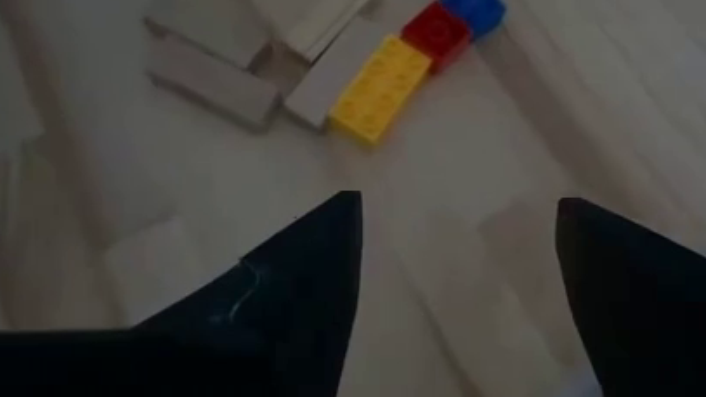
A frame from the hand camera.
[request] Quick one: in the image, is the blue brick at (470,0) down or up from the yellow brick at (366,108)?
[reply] up
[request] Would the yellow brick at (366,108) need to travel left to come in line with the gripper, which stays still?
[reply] nope
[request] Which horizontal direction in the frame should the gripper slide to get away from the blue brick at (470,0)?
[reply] left
